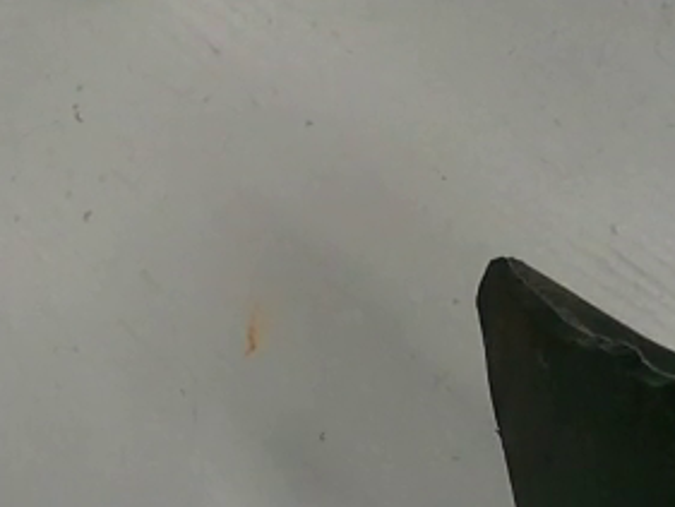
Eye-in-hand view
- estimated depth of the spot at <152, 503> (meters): 0.26
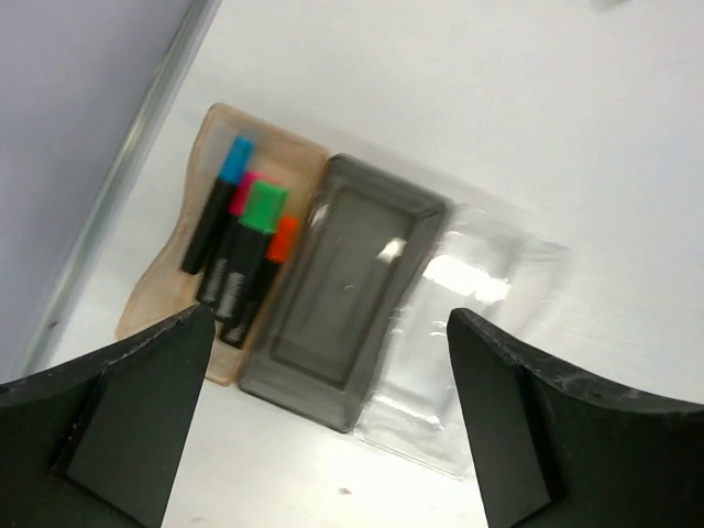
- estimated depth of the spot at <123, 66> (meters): 0.32
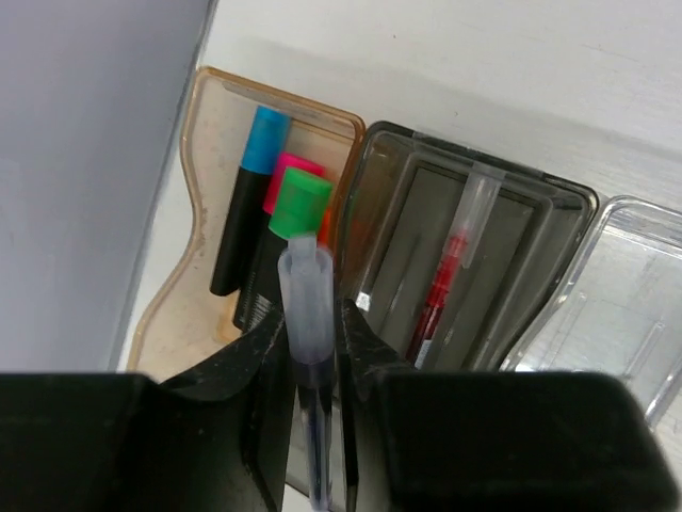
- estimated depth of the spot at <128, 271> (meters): 0.32
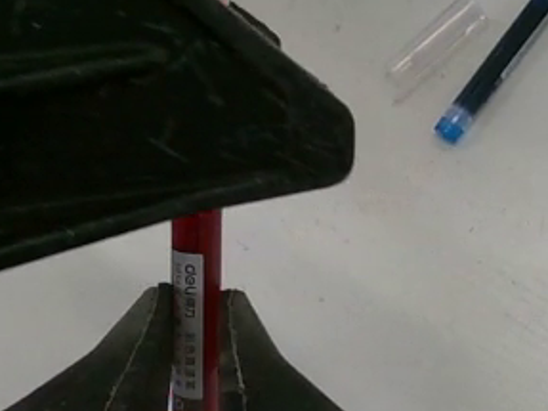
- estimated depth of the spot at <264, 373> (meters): 0.10
